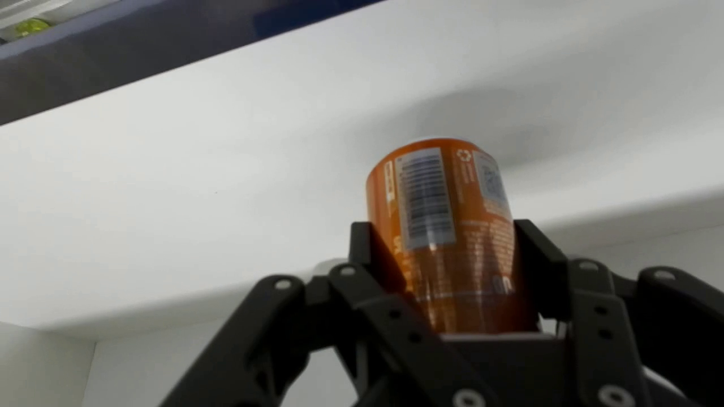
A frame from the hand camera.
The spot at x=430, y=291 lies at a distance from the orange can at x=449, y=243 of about 1.7 cm.
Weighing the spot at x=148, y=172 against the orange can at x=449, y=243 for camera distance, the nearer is the orange can at x=449, y=243.
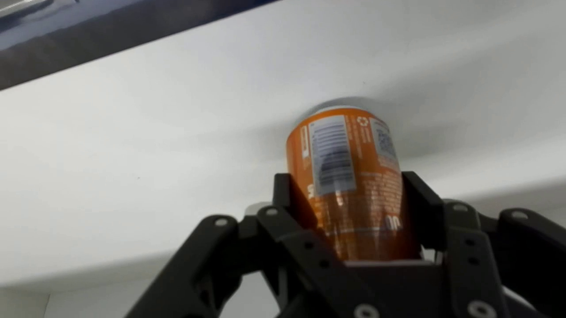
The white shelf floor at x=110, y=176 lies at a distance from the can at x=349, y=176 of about 14.5 cm.
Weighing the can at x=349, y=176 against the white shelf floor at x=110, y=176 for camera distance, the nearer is the can.
